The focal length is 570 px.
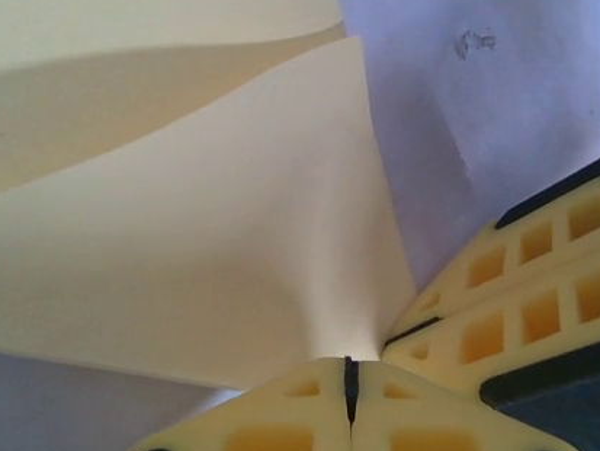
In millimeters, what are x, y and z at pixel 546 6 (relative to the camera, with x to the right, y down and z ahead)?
(66, -58, 143)

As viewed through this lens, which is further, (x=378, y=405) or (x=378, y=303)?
(x=378, y=303)

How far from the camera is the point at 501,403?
87 millimetres

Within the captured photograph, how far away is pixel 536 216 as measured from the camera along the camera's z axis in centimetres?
11.5

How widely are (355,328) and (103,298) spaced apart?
0.170 ft

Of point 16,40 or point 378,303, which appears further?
point 378,303

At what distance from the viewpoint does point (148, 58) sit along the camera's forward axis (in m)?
0.09

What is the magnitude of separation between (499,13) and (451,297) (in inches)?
2.77

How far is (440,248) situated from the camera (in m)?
0.13

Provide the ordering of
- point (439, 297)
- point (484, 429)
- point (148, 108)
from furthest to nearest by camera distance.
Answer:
point (439, 297) > point (148, 108) > point (484, 429)

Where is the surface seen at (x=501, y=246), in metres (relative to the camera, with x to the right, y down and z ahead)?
(0.042, 0.004, 0.118)

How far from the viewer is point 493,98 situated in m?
0.14

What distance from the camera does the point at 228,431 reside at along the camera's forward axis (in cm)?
7.3

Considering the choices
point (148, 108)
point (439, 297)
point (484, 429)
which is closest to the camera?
point (484, 429)

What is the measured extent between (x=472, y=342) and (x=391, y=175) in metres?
0.04

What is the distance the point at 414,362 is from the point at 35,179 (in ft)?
0.24

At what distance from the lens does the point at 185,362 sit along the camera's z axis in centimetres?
10.1

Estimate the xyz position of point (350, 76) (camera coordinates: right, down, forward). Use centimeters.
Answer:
(1.0, -3.0, 11.1)

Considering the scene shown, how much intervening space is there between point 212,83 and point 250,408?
52 millimetres

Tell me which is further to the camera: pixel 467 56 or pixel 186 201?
pixel 467 56

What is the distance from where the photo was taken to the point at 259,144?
103mm

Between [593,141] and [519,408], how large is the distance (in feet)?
0.36

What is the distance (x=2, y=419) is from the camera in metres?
0.09
